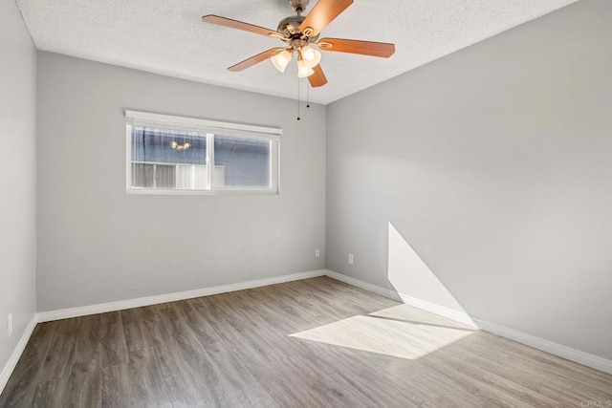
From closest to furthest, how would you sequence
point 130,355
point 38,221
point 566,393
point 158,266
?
1. point 566,393
2. point 130,355
3. point 38,221
4. point 158,266

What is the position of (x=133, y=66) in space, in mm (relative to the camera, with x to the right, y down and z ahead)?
(-1760, -1404, 3266)

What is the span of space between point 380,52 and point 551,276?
206cm

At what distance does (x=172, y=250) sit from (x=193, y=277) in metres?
0.40

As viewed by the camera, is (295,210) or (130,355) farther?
(295,210)

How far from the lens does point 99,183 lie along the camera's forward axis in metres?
3.18

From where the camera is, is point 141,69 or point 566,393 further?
point 141,69

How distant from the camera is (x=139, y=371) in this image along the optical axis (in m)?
2.16

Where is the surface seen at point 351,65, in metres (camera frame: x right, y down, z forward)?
(0.46, -1.41, 3.26)

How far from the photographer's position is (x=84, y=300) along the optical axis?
10.2 ft

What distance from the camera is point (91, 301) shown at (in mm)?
3152

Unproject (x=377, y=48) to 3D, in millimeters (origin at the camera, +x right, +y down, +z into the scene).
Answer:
(455, -996, 2047)

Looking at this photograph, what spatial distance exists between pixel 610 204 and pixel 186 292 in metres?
3.83

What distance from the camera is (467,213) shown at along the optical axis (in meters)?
2.92

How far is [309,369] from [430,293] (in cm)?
165

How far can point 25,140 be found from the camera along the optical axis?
8.21ft

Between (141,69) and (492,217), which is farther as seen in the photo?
(141,69)

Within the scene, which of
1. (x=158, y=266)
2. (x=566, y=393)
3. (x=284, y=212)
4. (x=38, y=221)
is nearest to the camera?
(x=566, y=393)

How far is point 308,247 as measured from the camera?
14.9 feet

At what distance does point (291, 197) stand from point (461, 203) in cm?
218

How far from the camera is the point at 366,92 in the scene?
3971 mm

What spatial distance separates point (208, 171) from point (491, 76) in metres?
3.04

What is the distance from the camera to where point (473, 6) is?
2.24 meters
